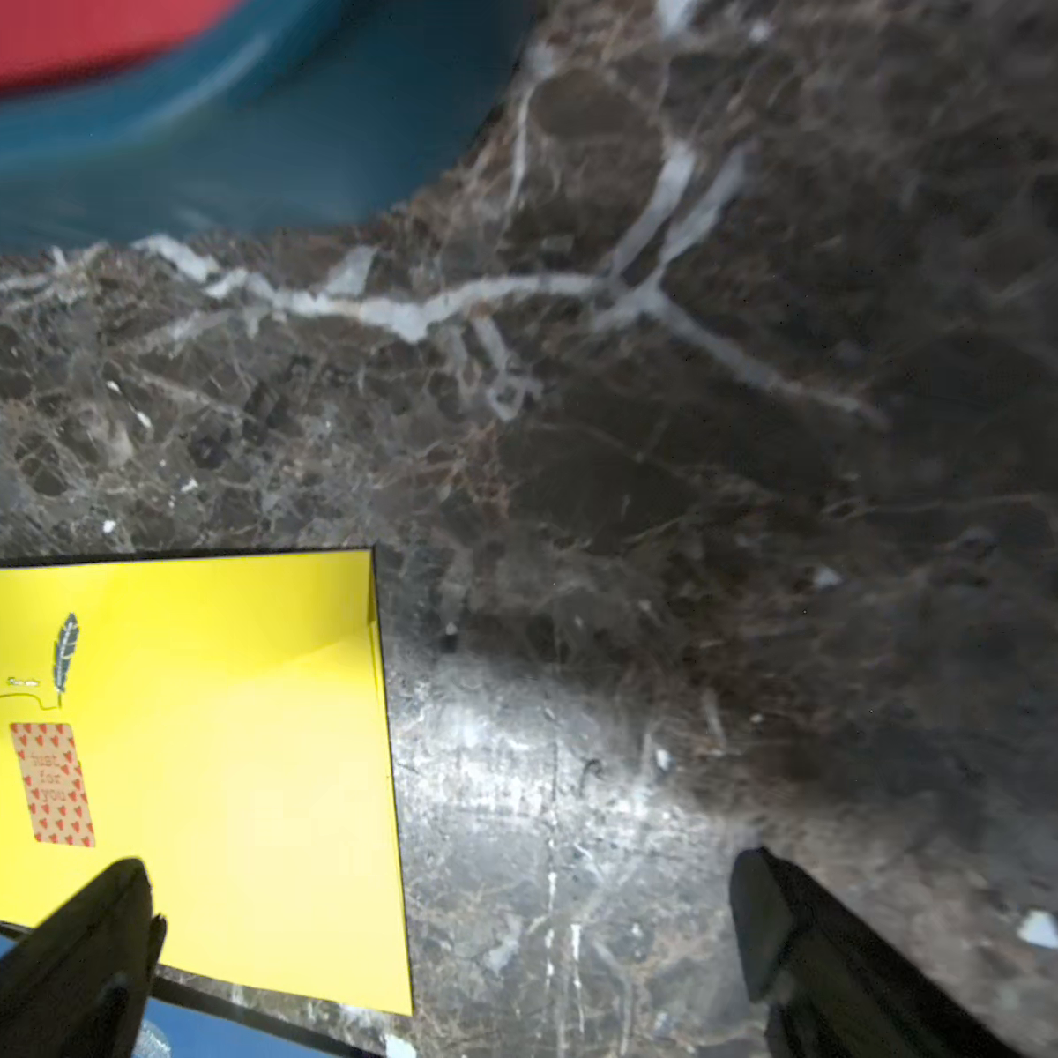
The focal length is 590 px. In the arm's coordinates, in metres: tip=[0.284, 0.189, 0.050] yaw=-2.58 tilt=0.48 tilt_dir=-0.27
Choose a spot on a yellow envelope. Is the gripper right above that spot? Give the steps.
Yellow envelope: pixel (202, 670)
Going straight down, the gripper lands at: (505, 766)
Offset right in the image ≈ -0.081 m
Offset up in the image ≈ 0.012 m
Image right, in the arm's axes = (cos(yaw), sin(yaw)) = (cos(-2.58), sin(-2.58)) = (-0.846, -0.533)
Image up, in the arm's axes = (-sin(yaw), cos(yaw)) = (0.533, -0.846)
Move = offset right × image right + offset up × image up = -0.081 × (-0.846, -0.533) + 0.012 × (0.533, -0.846) = (0.075, 0.033) m
Goal = tip + move = (0.284, 0.189) + (0.075, 0.033) = (0.359, 0.222) m
Length of the move = √(0.075² + 0.033²) = 0.082 m
Lined up (within 0.02 m)? 0.082 ≥ 0.02, so no
